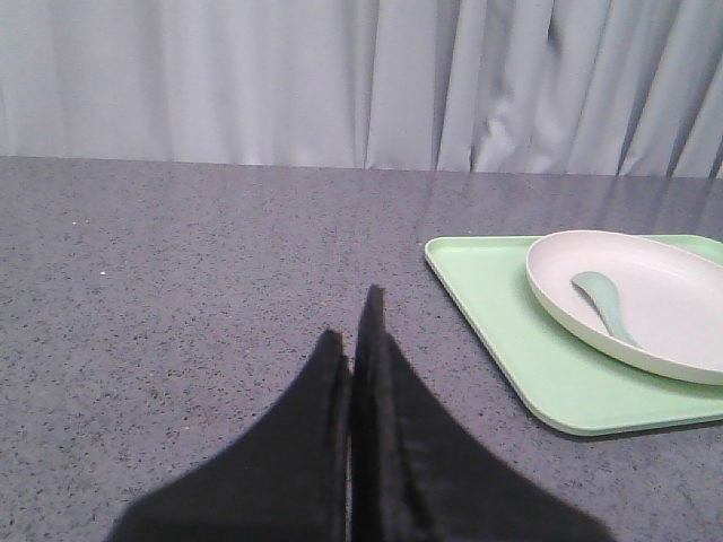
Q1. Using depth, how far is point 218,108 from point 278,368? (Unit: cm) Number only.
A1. 43.2

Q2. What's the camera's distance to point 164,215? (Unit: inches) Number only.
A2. 23.1

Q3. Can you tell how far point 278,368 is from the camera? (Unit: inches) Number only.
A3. 15.5

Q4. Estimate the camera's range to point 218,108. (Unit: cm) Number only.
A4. 71.3

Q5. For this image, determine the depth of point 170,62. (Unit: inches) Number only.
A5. 26.5

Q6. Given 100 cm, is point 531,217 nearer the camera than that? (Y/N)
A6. Y.

